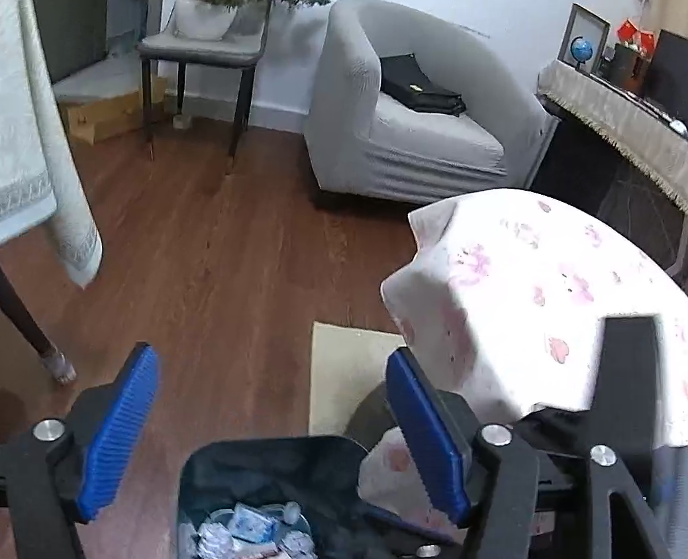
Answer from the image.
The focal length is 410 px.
* **nearer the camera, the pink-flowered cloth seen at (571, 304) or the spot at pixel (295, 53):** the pink-flowered cloth seen at (571, 304)
* **the spot at pixel (304, 423) vs the beige mat seen at (342, 370) nearer:** the spot at pixel (304, 423)
* **the chair seen at (248, 43) distance to camera:** 1193 millimeters
